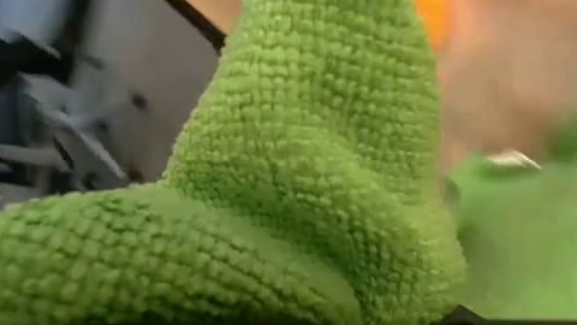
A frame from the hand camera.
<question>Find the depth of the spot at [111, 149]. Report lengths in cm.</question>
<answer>213.1cm</answer>
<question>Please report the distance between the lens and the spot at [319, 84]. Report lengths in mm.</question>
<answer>70mm</answer>
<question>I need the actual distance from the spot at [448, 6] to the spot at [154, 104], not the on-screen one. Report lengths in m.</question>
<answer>1.708m</answer>
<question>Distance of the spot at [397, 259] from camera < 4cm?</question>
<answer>no</answer>
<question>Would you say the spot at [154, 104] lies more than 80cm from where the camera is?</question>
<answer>yes</answer>
